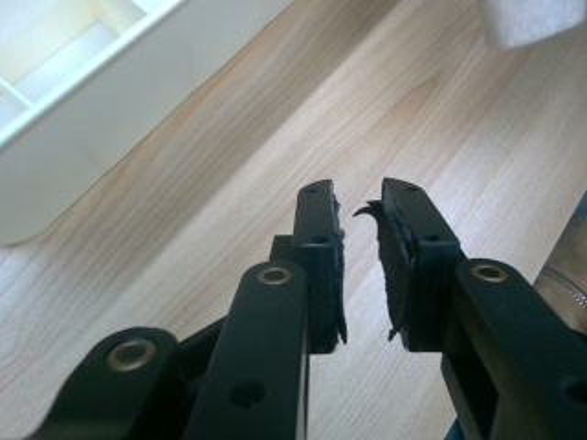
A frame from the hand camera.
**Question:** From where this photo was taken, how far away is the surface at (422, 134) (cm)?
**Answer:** I'd say 22.8 cm.

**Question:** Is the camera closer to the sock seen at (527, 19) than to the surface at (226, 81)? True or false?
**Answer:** true

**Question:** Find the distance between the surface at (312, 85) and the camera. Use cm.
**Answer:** The surface at (312, 85) sits about 22.4 cm away.

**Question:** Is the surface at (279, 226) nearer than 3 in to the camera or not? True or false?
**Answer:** false

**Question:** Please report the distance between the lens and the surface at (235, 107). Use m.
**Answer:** Estimated at 0.214 m.

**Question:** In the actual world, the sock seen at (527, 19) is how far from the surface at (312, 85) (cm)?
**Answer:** They're about 10.9 cm apart.

